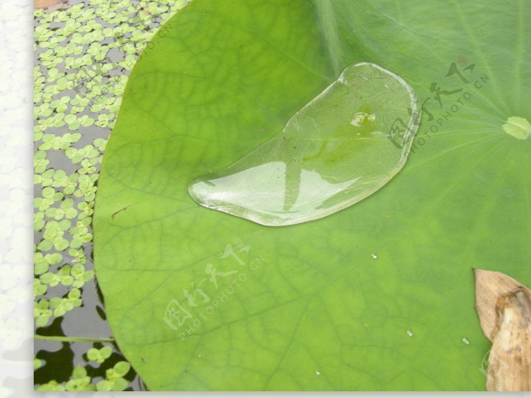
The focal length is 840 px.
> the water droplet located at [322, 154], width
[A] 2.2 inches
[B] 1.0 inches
A
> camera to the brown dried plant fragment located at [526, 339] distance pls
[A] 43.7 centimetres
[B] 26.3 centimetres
A
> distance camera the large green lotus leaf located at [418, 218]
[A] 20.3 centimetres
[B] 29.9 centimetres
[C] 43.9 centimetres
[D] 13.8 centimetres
C
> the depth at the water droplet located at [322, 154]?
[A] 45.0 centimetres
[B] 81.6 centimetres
A
